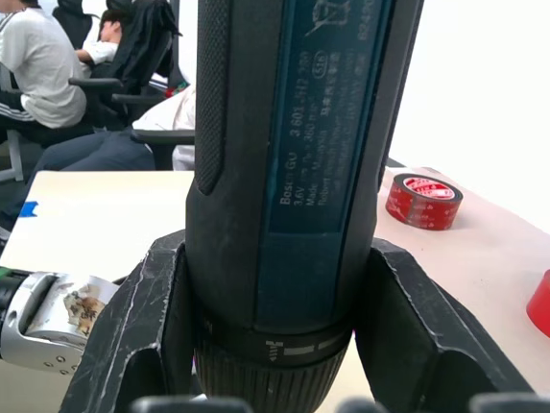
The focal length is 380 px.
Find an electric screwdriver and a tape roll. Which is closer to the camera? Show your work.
Electric screwdriver: pixel (303, 67), depth ≈ 5.5 cm
Tape roll: pixel (422, 202), depth ≈ 55.3 cm
Compare the depths: 5.5 < 55.3
Answer: electric screwdriver
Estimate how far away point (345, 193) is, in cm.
6.1
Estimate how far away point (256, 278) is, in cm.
6.5
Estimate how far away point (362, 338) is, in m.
0.08
